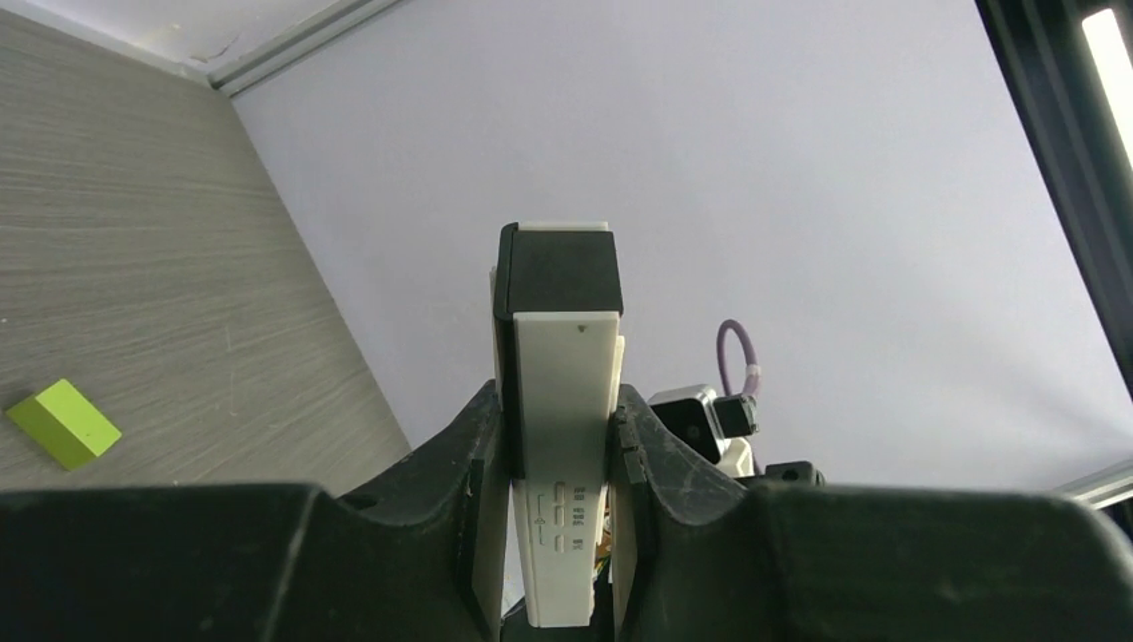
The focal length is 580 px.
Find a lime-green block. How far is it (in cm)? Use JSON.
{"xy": [56, 415], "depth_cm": 34.6}
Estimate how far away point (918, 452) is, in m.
0.811
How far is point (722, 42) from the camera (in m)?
0.747
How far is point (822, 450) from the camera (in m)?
0.813
